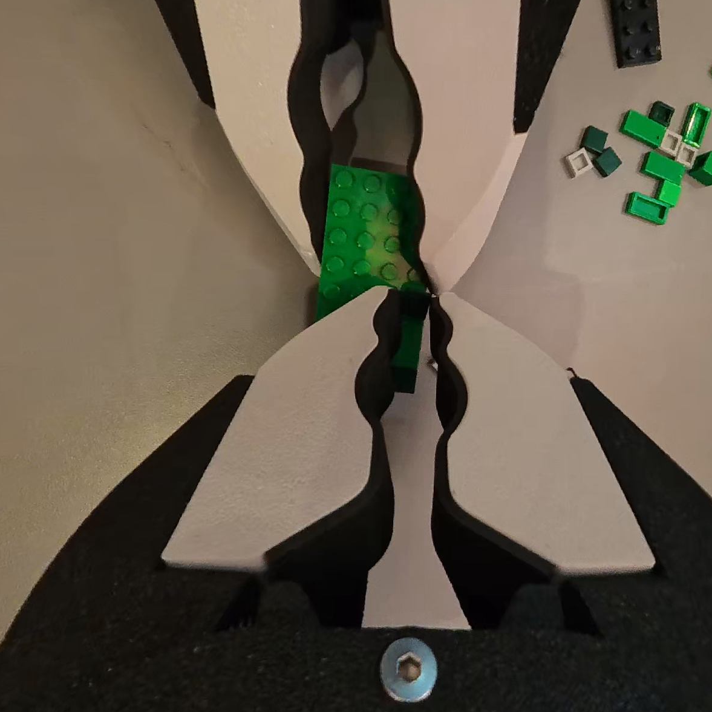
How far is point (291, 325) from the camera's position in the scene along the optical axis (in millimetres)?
166

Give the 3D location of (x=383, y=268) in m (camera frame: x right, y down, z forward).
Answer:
(0.009, -0.026, 0.139)

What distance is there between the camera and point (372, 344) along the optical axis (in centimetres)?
10.3

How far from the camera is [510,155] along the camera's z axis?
0.334 feet

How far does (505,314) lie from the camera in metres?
0.17

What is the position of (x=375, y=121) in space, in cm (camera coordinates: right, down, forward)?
(0.8, -7.9, 15.9)

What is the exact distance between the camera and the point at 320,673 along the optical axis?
0.169 feet

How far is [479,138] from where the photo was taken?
0.332ft

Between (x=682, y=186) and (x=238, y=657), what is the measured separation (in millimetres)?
202

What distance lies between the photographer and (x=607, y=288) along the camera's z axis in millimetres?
171

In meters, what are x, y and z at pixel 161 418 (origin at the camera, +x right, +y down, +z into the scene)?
(-0.059, 0.019, 0.167)

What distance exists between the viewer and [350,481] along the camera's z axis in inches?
2.97

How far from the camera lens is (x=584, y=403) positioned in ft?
0.28
